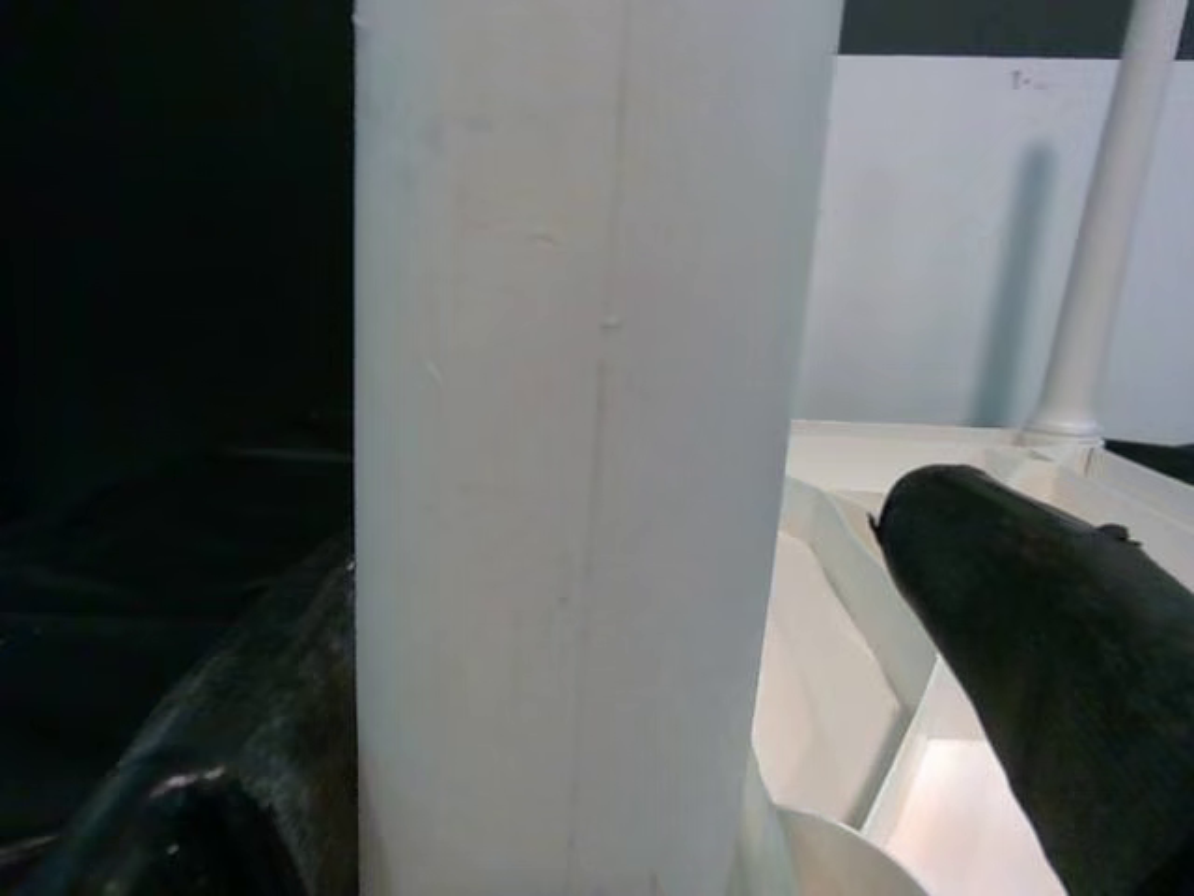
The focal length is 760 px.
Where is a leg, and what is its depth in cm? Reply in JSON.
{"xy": [597, 448], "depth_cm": 5.7}
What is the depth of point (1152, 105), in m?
0.45
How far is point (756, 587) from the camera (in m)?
0.07
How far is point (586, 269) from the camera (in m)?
0.06
